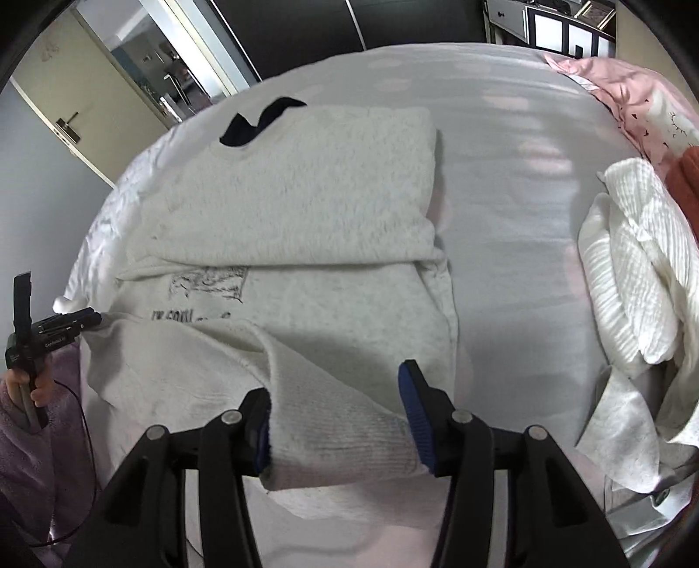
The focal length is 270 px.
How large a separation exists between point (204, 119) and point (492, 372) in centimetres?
90.4

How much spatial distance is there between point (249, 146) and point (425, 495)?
1.417 ft

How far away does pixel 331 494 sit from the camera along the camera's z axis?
14.0 centimetres

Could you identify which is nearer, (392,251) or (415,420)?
(415,420)

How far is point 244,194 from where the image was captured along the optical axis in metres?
0.28

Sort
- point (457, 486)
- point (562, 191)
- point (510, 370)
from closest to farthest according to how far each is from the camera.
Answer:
1. point (457, 486)
2. point (510, 370)
3. point (562, 191)

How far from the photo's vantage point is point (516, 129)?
0.789 ft

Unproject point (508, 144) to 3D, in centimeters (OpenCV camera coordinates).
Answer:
(19.0, -17.7, 23.6)

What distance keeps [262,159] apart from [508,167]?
0.28 metres

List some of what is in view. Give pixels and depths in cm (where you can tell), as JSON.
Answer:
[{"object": "ribbed sleeve cuff", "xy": [350, 437]}, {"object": "navy garment", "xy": [241, 133], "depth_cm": 34.4}, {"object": "white waffle cloth", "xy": [634, 261]}]

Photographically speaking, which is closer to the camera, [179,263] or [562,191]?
[562,191]

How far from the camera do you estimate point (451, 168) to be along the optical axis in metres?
0.24

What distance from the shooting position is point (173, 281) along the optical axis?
297mm

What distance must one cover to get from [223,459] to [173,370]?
0.20 m

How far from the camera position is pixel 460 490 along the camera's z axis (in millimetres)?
47

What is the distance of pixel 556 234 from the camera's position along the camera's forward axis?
18.4 cm

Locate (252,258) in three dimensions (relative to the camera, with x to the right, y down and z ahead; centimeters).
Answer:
(-8.7, -3.4, 23.7)

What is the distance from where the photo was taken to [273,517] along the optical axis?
161mm
